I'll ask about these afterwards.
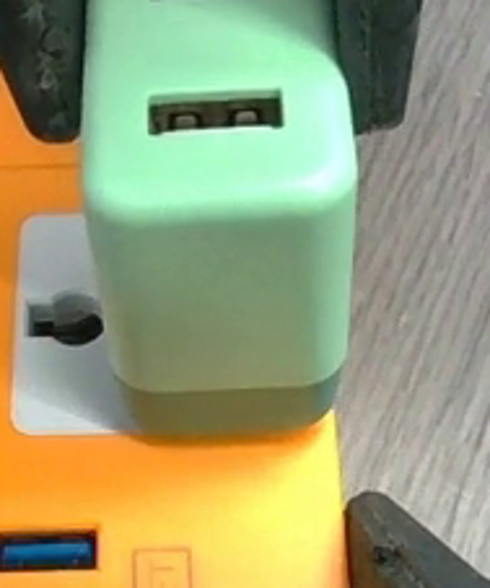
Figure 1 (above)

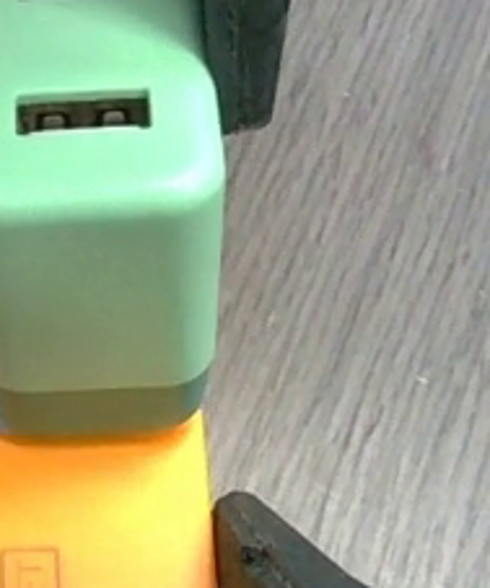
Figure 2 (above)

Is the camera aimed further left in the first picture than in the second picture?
Yes
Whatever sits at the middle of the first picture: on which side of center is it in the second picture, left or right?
Left
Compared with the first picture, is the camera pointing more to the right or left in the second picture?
Right
